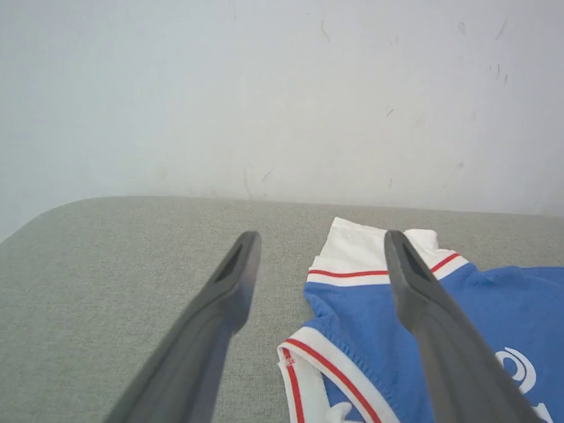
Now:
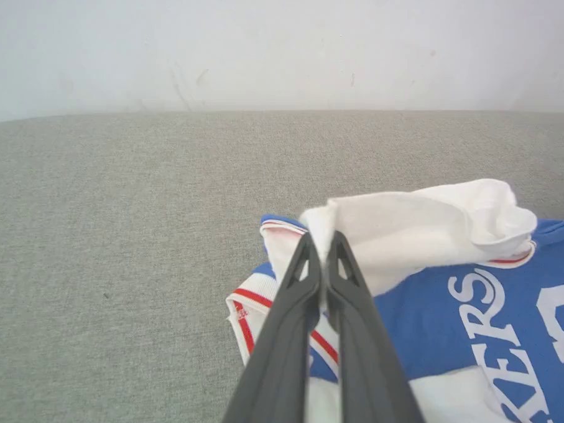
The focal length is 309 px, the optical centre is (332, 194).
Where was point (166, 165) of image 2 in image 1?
[235, 238]
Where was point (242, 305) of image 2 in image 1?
[290, 354]
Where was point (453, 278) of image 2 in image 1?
hidden
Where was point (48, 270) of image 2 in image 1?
[135, 309]
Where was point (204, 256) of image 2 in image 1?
[261, 311]
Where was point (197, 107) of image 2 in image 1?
[257, 199]
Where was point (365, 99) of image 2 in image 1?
[401, 199]
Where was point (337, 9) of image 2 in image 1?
[380, 128]
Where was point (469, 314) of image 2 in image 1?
hidden
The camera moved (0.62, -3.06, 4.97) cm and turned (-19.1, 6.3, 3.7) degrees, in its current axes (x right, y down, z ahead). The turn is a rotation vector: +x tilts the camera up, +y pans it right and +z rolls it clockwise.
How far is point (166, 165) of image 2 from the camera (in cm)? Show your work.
Same point in image 1: (235, 238)
Lens distortion: small
Corrected for the turn = (235, 238) rotated by (19.1, -6.3, -3.7) degrees = (195, 141)
Disparity in x = 195 - 166 = 29 px
Pixels from centre = 195 - 332 = -137 px
Depth = (focal length * move right - pixels from centre * move ahead) / disparity = (309 * 0.62 - (-137) * 4.97) / 29 = (191.58 - (-680.89)) / 29 = 872.47 / 29 = 30.1 cm
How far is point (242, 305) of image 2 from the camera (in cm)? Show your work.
Same point in image 1: (290, 354)
Lens distortion: small
Corrected for the turn = (290, 354) rotated by (19.1, -6.3, -3.7) degrees = (267, 244)
Disparity in y = 244 - 305 = -61 px
Pixels from centre = 244 - 194 = 50 px
Depth = (focal length * move down - pixels from centre * move ahead) / disparity = (309 * (-3.06) - 50 * 4.97) / (-61) = (-945.54 - 248.5) / (-61) = -1194.04 / (-61) = 19.6 cm
